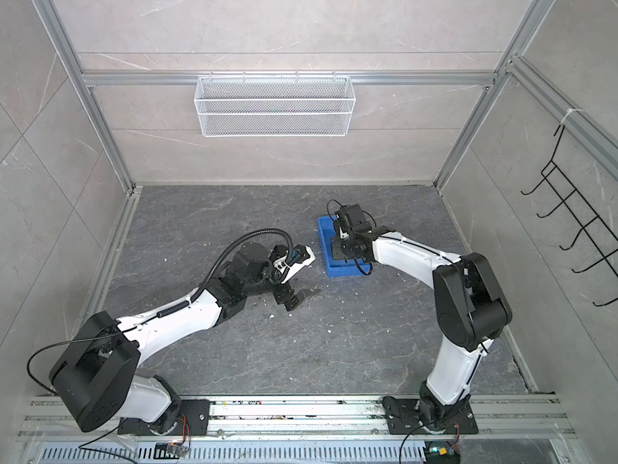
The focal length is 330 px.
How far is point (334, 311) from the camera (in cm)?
92.0
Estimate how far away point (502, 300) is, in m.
0.515
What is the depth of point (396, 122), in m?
1.072
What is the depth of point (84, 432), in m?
0.425
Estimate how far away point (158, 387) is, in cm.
63.5
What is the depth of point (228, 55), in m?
0.901
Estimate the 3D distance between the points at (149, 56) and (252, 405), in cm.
94.9
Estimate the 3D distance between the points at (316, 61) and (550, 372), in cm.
99.1
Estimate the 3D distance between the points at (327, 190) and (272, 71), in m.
0.478
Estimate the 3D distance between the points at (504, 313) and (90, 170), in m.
1.109
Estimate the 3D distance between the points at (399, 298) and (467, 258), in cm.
44.8
